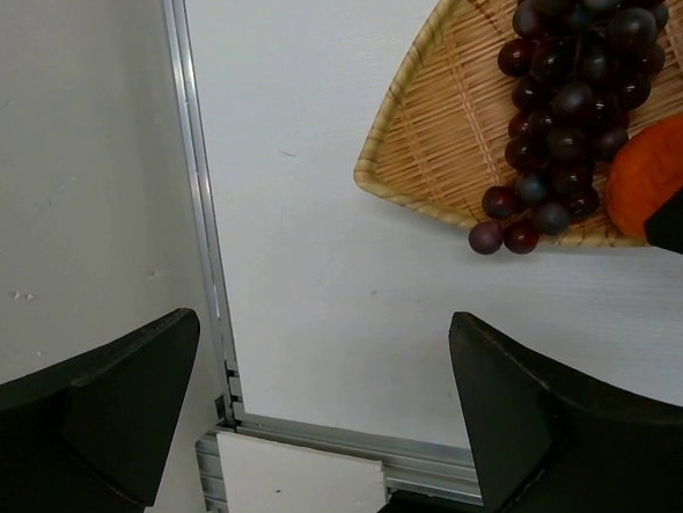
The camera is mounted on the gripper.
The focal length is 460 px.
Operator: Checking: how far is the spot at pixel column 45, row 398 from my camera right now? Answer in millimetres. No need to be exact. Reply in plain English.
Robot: It's roughly 75 millimeters from the lens.
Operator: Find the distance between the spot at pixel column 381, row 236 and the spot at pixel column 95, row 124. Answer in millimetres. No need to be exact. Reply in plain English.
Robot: 265 millimeters
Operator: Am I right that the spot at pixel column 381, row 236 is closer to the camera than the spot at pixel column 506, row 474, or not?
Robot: No
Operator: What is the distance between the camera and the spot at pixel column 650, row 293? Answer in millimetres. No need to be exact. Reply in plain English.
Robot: The spot at pixel column 650, row 293 sits about 297 millimeters away.
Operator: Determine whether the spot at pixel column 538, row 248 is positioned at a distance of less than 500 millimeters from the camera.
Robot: Yes
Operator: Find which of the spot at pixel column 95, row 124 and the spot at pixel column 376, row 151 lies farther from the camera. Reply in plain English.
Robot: It would be the spot at pixel column 95, row 124.
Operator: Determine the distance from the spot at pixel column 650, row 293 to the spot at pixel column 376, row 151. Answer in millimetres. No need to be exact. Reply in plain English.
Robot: 203 millimeters or so.
